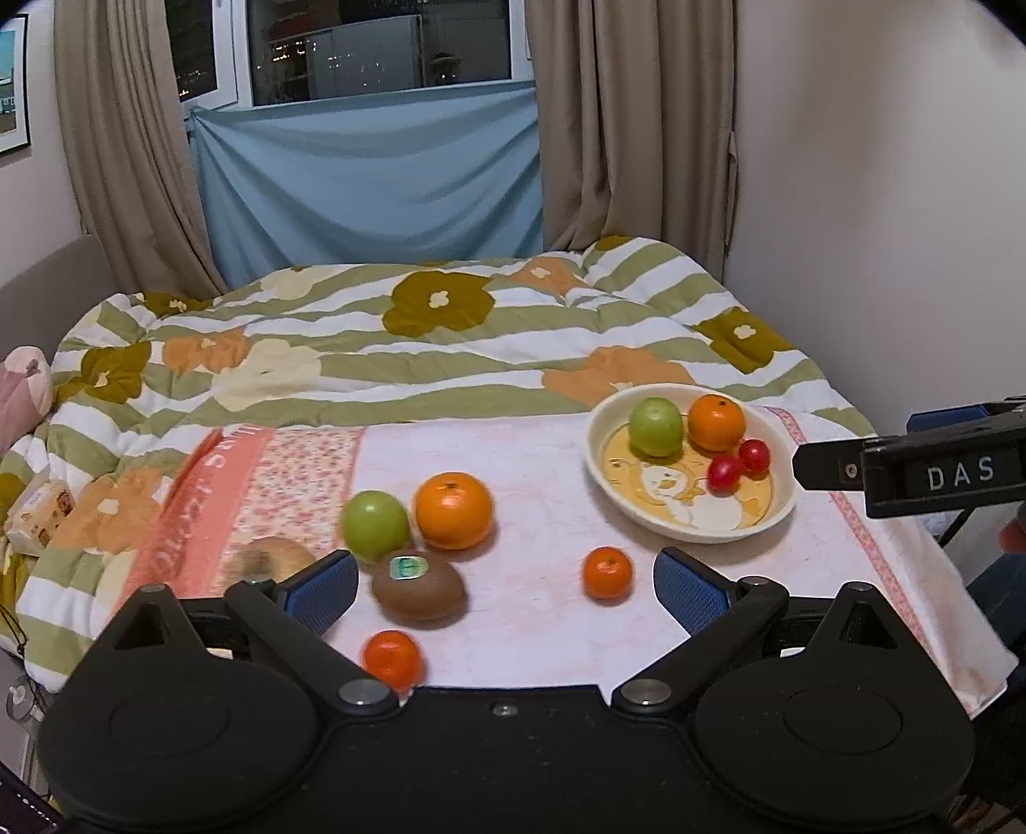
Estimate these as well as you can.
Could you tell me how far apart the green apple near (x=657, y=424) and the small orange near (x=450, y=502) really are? About 19.1cm
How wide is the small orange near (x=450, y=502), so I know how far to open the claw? About 5.7cm
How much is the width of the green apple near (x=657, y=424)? About 4.9cm
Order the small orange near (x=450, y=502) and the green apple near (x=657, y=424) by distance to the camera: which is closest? The small orange
